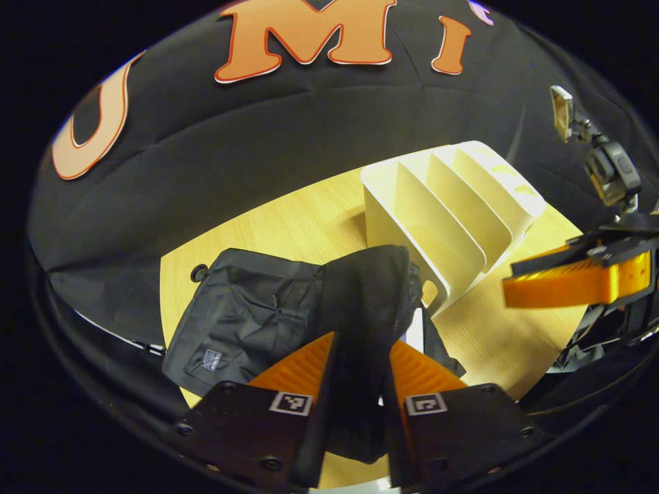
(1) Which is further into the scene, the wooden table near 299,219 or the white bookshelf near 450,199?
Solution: wooden table
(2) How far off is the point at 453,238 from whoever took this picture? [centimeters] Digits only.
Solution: 30.6
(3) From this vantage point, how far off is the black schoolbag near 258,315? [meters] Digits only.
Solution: 0.328
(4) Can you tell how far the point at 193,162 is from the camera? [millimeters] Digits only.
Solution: 379
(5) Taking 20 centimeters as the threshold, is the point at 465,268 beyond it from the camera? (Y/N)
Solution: Y
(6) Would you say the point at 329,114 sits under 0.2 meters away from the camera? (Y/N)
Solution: N
